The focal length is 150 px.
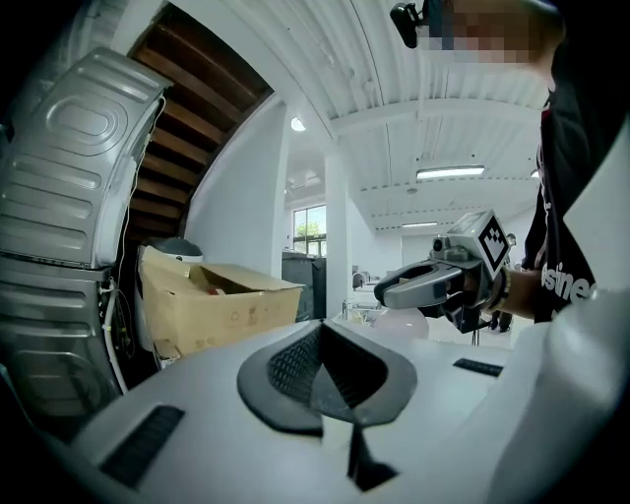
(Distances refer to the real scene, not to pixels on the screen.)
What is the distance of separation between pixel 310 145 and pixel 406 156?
166.2cm

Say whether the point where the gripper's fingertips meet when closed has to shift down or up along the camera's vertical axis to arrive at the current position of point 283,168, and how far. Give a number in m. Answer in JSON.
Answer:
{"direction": "up", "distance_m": 0.656}

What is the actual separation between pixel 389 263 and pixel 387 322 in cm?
642.4

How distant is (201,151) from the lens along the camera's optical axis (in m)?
1.155

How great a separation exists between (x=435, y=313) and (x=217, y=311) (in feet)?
1.636

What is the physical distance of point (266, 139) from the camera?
1.101 metres

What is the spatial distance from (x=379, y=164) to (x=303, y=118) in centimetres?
164.2

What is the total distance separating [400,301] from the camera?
15.4cm

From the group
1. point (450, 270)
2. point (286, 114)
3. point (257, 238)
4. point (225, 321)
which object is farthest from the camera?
point (286, 114)

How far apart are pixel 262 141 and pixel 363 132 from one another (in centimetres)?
136.8

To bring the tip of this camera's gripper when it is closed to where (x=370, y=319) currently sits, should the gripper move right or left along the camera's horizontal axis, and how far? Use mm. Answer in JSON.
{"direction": "right", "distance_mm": 492}

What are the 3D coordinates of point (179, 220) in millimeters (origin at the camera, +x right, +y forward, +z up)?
(-1806, 1538, 401)

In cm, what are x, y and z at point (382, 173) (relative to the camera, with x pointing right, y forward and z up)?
(127.0, 253.1, 147.0)

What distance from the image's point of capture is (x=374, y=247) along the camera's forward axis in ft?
19.955

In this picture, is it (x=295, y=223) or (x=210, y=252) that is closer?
(x=210, y=252)

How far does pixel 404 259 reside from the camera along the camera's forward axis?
569.7cm

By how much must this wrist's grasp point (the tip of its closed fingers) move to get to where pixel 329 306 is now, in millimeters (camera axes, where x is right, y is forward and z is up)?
(138, 1478, -576)

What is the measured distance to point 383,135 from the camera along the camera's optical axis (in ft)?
5.367

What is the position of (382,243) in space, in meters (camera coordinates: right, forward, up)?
(2.837, 6.048, 0.282)

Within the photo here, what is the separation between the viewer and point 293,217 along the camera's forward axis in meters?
5.057

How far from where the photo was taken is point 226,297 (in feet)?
1.246

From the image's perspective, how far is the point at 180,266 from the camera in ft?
2.054

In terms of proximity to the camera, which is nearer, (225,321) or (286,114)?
(225,321)

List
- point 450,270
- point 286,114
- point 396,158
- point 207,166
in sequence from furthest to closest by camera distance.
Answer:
point 396,158
point 207,166
point 286,114
point 450,270

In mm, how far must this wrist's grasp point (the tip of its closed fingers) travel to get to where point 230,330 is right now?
430

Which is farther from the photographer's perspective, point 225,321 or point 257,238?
point 257,238

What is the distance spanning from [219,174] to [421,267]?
1998mm
